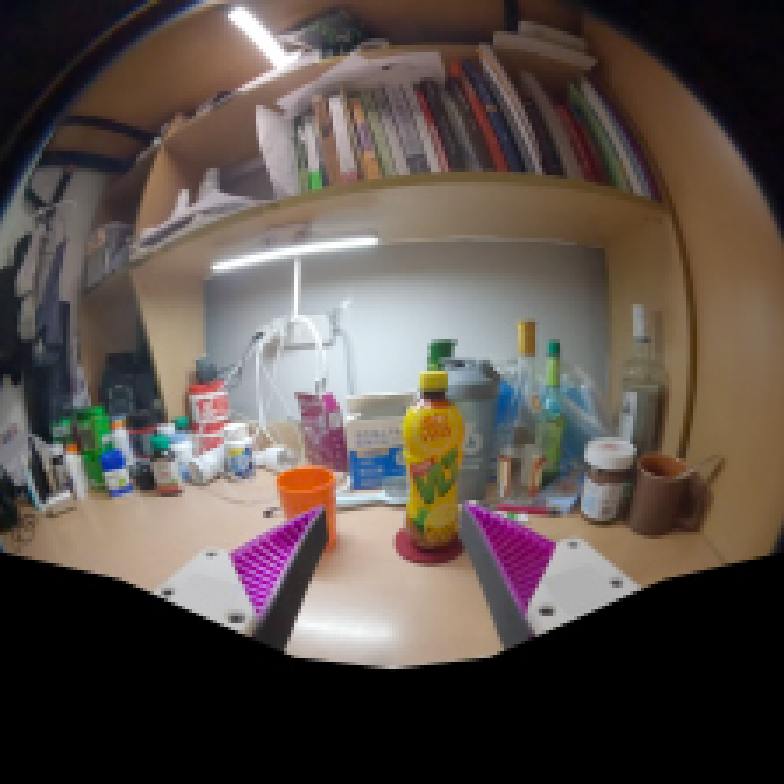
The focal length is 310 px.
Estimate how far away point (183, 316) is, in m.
0.609
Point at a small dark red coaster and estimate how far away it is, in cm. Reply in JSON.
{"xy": [425, 558], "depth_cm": 32.2}
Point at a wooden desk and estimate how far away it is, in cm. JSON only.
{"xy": [393, 603], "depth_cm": 25.2}
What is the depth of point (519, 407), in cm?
41.9
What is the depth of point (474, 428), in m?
0.421
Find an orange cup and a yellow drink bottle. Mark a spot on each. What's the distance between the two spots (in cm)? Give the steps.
Orange cup: at (309, 495), depth ≈ 32.4 cm
Yellow drink bottle: at (432, 460), depth ≈ 30.9 cm
Difference across the image ≈ 14.3 cm
Depth difference = 32.4 − 30.9 = 1.5 cm
Straight-line distance = √(difference across the image² + depth difference²) = √(14.3² + 1.5²) = 14.4 cm
